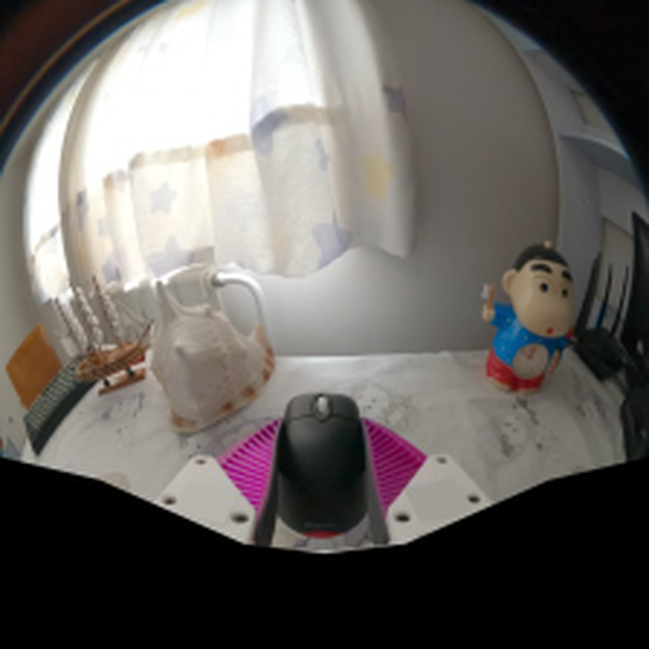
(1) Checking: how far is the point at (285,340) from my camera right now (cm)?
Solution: I'd estimate 74.8 cm.
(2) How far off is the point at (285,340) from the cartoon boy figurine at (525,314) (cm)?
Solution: Approximately 62.9 cm.
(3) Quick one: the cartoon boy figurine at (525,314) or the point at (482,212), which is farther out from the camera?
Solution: The point at (482,212) sits farther back.
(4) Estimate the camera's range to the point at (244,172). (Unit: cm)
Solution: Looks like 41.3 cm.
